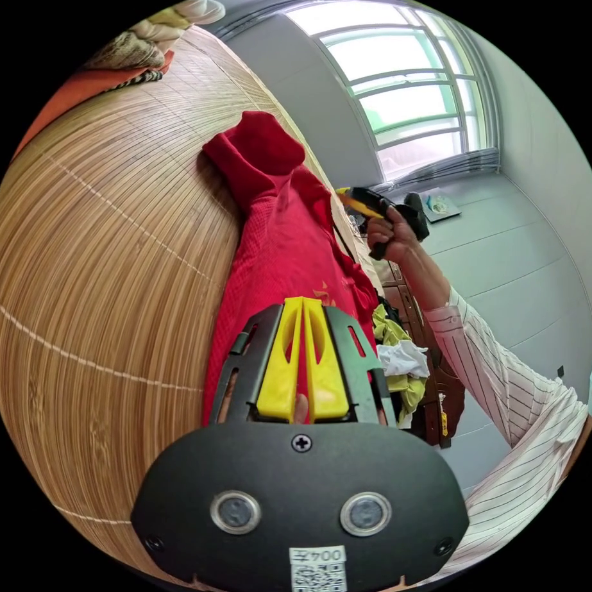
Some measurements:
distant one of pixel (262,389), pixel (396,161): Pixel (396,161).
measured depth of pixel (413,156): 74.7 inches.
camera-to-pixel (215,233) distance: 6.4 inches.
